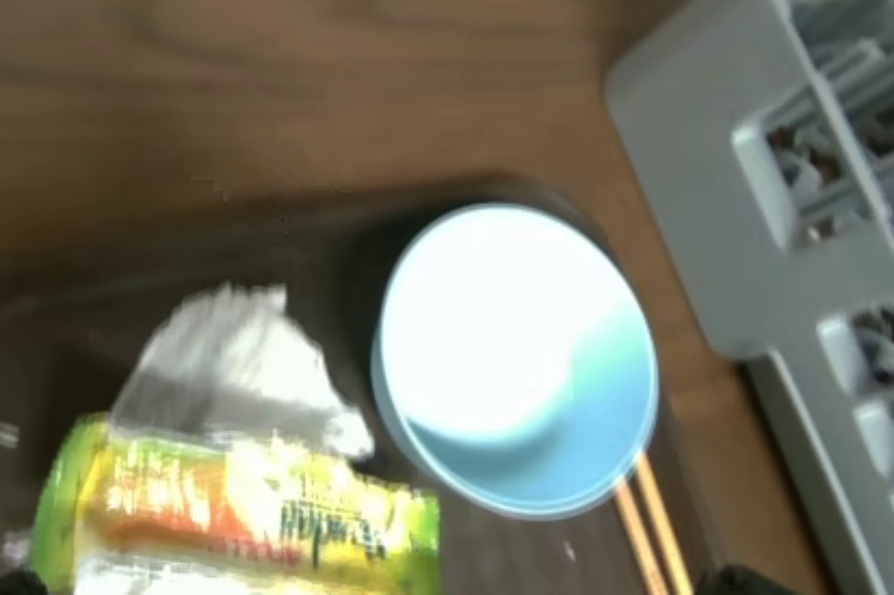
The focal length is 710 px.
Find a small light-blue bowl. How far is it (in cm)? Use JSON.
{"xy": [511, 355], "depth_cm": 31.8}
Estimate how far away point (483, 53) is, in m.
0.36
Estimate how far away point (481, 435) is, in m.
0.31
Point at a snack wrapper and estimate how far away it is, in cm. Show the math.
Location: (247, 509)
Edges: (42, 500), (439, 535)
Span in pixels = √((439 - 42)² + (535 - 500)²) = 399 px
Real span ≈ 13.3 cm
Depth = focal length · real span / span in pixels = 710 · 13.3 / 399 = 23.7 cm
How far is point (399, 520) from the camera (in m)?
0.25
